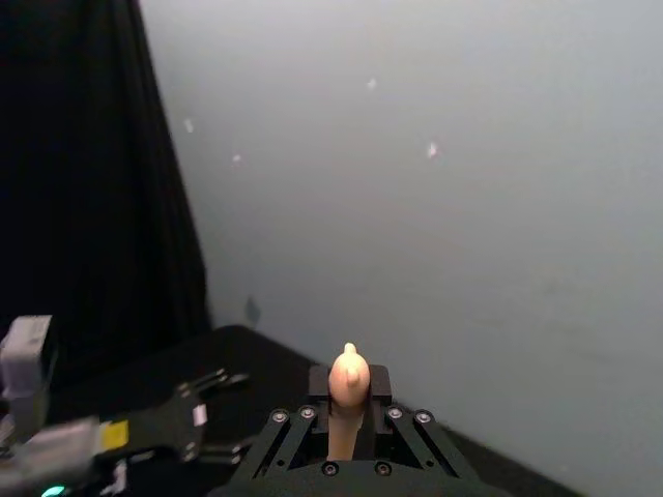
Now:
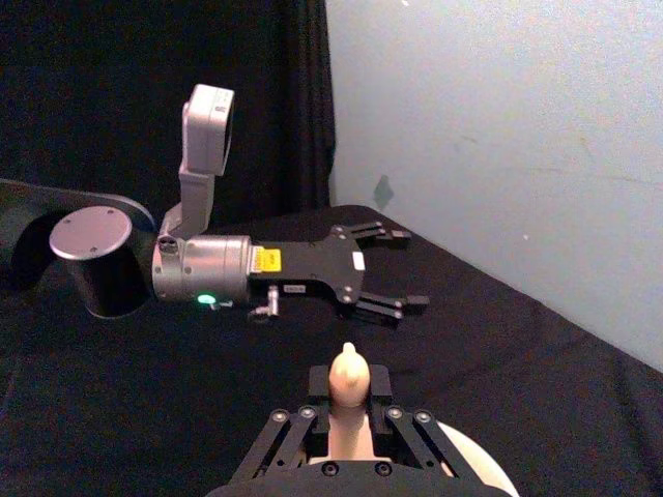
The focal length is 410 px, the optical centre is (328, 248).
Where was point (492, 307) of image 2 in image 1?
hidden
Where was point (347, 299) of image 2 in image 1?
[188, 457]
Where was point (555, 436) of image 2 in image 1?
out of view
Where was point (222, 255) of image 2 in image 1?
[65, 445]
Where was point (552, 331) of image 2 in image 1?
hidden
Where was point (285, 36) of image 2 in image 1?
[141, 184]
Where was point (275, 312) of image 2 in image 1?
[121, 488]
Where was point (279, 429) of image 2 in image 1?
on the gripper
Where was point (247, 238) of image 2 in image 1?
[91, 419]
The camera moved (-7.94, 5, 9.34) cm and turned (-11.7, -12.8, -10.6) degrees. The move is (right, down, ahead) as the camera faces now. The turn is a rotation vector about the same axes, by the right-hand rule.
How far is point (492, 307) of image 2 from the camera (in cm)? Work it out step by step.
Match in image 1: hidden, so can't triangulate
Depth ≈ 51.8 cm
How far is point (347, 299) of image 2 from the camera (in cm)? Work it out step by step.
Match in image 1: (188, 457)
Lens distortion: small
With the camera's turn undone = (188, 457) rotated by (11.7, 12.8, 10.6) degrees = (266, 335)
Disparity in x = 266 − 347 = -81 px
Pixels from centre = 266 − 328 = -62 px
Depth = (focal length × move right − pixels from centre × move ahead) ÷ disparity = (410 × (-7.94) − (-62) × 9.34) ÷ (-81) = (-3255.4 − (-579.08)) ÷ (-81) = -2676.32 ÷ (-81) = 33.0 cm
